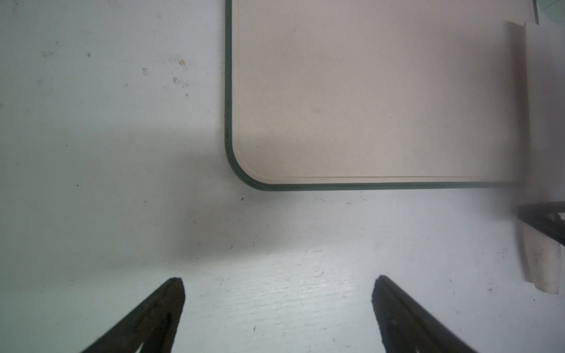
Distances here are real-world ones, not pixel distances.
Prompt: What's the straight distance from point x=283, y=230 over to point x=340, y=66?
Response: roughly 151mm

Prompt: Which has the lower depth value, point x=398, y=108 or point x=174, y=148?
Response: point x=174, y=148

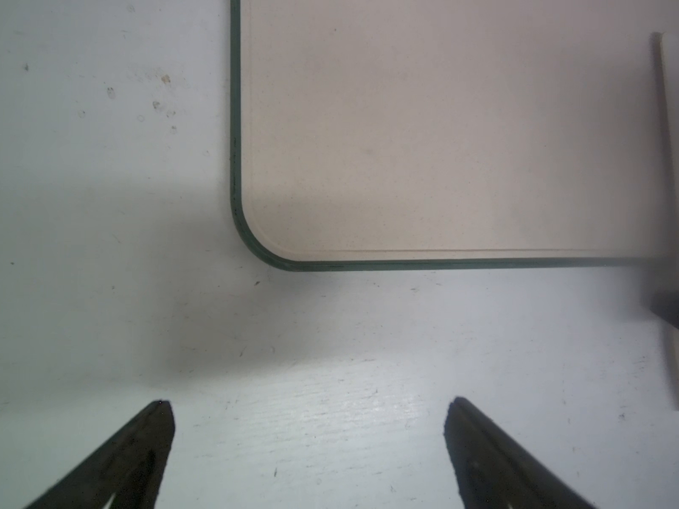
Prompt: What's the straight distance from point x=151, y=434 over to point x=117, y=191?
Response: roughly 110mm

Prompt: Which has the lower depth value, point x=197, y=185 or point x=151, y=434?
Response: point x=151, y=434

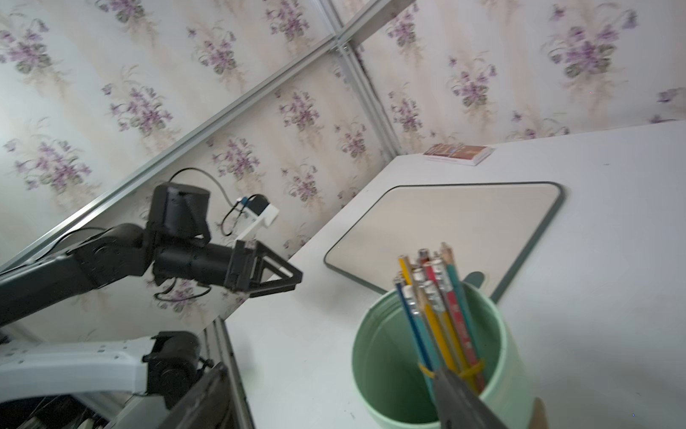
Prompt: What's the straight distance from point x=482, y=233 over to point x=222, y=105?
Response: roughly 641mm

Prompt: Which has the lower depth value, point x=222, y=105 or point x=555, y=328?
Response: point x=555, y=328

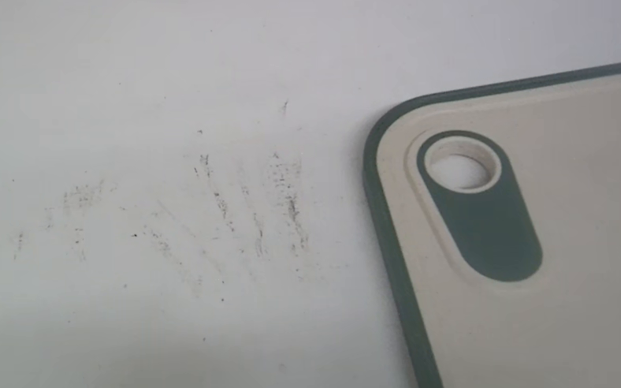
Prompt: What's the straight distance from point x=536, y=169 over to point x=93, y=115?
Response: roughly 209mm

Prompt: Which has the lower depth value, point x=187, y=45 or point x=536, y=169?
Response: point x=536, y=169

